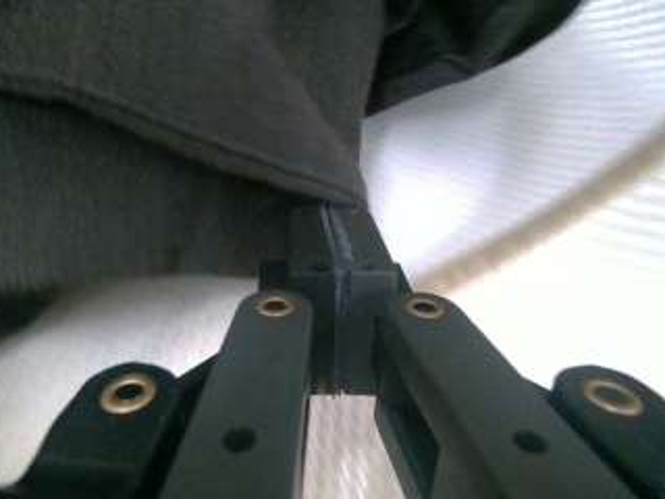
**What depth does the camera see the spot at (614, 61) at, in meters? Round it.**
0.20 m from the camera.

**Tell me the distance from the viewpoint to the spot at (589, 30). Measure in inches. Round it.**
Maybe 8 in.

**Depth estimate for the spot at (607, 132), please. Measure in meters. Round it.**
About 0.18 m.

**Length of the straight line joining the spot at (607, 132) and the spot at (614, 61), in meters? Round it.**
~0.04 m

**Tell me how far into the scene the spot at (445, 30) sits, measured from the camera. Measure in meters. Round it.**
The camera is 0.16 m from the spot at (445, 30).

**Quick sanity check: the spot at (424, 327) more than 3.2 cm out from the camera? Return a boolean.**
True

